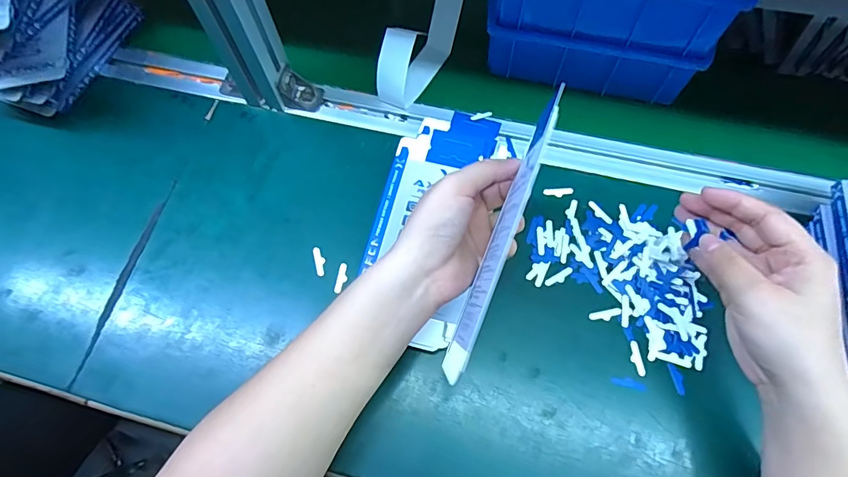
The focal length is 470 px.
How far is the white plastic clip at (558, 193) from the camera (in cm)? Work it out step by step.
Endpoints: (542, 193), (573, 191)
Physical size ≈ 2.8 cm
Size in pixels = sqrt((573 - 542)^2 + (193 - 191)^2) = 31 px
Depth = focal length * physical size / size in pixels = 470 * 2.8 / 31 = 42.5 cm
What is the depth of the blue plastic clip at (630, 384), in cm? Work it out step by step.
Endpoints: (610, 379), (646, 388)
Physical size ≈ 2.9 cm
Size in pixels = sqrt((646 - 610)^2 + (388 - 379)^2) = 37 px
Depth = focal length * physical size / size in pixels = 470 * 2.9 / 37 = 36.8 cm
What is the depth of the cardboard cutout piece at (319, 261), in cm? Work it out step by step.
Endpoints: (316, 246), (322, 276)
Physical size ≈ 2.6 cm
Size in pixels = sqrt((322 - 316)^2 + (276 - 246)^2) = 31 px
Depth = focal length * physical size / size in pixels = 470 * 2.6 / 31 = 39.4 cm
